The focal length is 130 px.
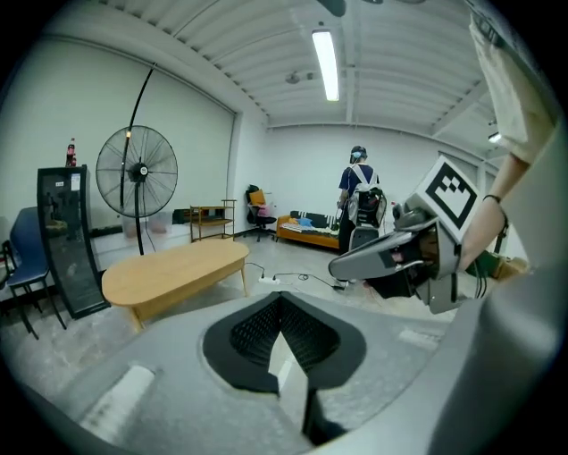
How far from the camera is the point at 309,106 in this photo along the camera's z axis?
2240 millimetres

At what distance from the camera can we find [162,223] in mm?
1224

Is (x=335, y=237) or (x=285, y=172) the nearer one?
(x=335, y=237)

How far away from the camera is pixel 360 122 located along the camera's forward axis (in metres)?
2.17

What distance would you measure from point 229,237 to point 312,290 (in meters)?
1.65

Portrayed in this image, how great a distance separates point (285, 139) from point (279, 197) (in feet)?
4.77

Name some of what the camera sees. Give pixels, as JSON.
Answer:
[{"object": "standing fan", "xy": [136, 169]}]

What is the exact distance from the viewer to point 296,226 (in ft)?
8.73

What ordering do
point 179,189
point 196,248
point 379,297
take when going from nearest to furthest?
point 196,248 < point 379,297 < point 179,189

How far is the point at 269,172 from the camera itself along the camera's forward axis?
10.408 ft

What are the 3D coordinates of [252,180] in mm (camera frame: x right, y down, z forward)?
(-709, -1066, 2888)

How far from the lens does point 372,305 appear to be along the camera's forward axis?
1.09 metres

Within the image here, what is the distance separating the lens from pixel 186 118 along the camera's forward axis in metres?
1.37

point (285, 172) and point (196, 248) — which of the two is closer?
point (196, 248)

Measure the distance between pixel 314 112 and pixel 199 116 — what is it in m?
2.33

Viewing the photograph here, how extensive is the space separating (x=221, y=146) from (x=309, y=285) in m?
2.67

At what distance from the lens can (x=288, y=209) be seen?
10.362 feet

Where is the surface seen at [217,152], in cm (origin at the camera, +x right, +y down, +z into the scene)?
(-118.3, -134.6, 207.9)
